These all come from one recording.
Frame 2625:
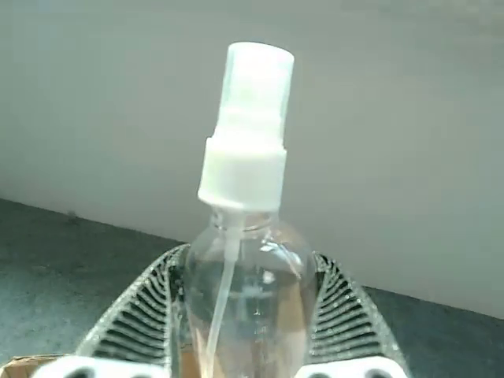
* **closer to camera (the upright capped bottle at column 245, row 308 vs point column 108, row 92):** the upright capped bottle at column 245, row 308
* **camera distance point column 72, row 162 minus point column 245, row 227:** 23 cm
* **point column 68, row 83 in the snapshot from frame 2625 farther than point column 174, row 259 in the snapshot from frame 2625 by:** 18 cm
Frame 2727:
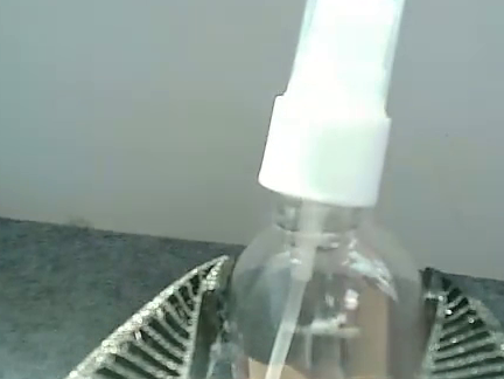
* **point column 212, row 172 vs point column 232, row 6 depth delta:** 4 cm
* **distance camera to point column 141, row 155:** 28 cm
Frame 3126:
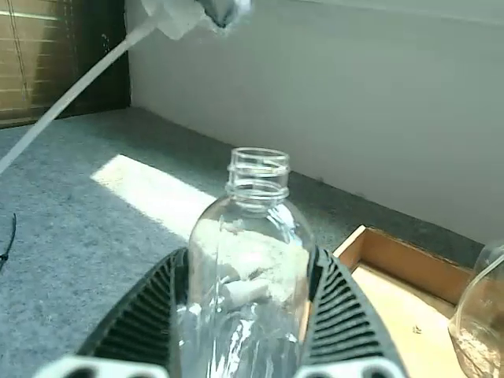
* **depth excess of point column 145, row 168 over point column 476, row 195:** 9 cm
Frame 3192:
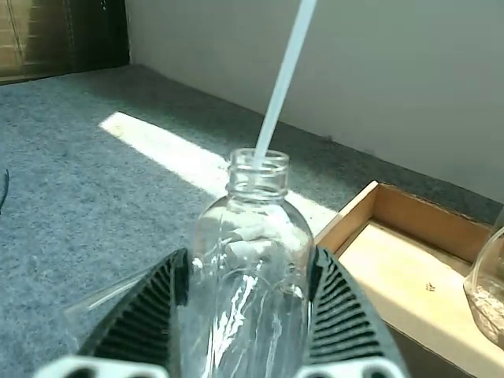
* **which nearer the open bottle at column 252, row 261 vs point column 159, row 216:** the open bottle at column 252, row 261
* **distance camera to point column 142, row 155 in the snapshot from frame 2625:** 32 cm
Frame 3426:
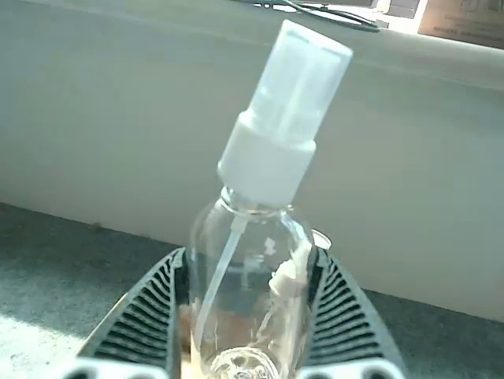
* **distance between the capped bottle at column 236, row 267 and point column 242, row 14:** 24 cm
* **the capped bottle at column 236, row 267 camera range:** 11 cm
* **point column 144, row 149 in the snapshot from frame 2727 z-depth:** 28 cm
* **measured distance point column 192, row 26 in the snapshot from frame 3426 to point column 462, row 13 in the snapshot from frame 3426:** 24 cm
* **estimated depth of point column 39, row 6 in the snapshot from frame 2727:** 26 cm
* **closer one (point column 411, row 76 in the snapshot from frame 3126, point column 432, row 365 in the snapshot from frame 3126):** point column 432, row 365 in the snapshot from frame 3126
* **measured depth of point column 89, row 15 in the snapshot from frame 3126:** 62 cm
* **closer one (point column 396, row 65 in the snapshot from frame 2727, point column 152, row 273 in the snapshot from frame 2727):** point column 396, row 65 in the snapshot from frame 2727
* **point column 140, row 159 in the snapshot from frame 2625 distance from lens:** 32 cm
